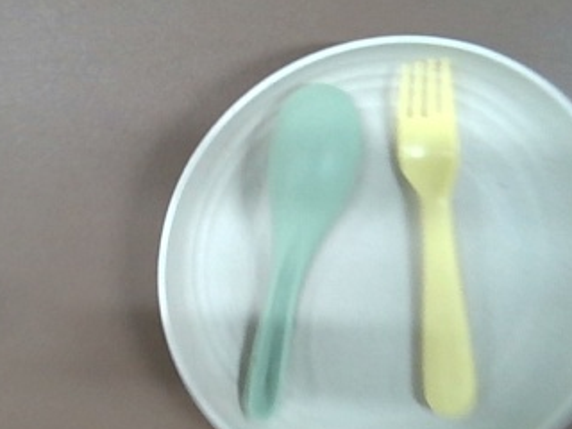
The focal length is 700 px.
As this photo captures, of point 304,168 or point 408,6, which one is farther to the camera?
point 408,6

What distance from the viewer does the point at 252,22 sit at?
0.304 metres

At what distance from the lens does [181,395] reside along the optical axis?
0.323 meters

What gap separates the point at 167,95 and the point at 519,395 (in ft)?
0.701

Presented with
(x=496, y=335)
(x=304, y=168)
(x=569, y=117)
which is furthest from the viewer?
(x=496, y=335)

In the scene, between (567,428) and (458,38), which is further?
(567,428)

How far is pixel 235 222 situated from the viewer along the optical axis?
0.314 metres

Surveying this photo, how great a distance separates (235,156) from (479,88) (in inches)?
4.32

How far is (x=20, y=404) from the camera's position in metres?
0.312

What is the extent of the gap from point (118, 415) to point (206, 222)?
102mm

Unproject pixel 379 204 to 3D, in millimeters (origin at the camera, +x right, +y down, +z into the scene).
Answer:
(41, -4, 322)

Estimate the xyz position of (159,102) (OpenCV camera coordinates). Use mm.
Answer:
(-56, -49, 303)

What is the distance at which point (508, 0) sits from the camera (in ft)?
1.045

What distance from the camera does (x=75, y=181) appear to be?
30.2cm

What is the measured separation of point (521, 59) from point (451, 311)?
116 mm

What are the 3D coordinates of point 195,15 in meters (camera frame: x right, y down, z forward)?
(-0.040, -0.086, 0.300)

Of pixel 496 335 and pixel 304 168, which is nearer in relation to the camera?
pixel 304 168

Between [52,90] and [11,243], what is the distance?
72 millimetres

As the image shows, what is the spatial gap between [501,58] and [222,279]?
15.2 centimetres

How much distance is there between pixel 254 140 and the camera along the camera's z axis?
0.309 meters

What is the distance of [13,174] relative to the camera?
0.297 metres

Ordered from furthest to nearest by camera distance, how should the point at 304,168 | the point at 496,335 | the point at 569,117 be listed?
the point at 496,335
the point at 569,117
the point at 304,168

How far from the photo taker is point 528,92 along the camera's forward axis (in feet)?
1.024
